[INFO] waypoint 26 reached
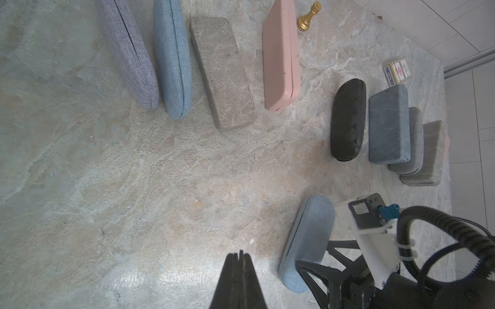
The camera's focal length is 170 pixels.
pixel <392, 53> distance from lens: 19.5 inches
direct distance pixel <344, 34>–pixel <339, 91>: 6.6 inches
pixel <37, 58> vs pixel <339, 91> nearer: pixel <37, 58>
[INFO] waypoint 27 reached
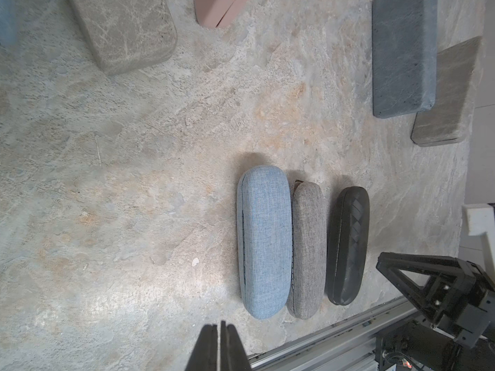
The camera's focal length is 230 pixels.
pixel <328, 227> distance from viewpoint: 13.5 inches
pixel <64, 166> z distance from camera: 6.7 inches
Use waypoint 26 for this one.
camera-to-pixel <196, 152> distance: 10.5 inches
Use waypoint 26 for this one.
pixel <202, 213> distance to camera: 10.3 inches
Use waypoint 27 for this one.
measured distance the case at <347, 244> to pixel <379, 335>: 9.0 inches
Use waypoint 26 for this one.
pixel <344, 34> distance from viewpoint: 16.8 inches
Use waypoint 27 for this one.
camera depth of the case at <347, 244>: 12.4 inches
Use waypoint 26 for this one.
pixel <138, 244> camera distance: 9.0 inches
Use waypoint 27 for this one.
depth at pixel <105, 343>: 7.4 inches
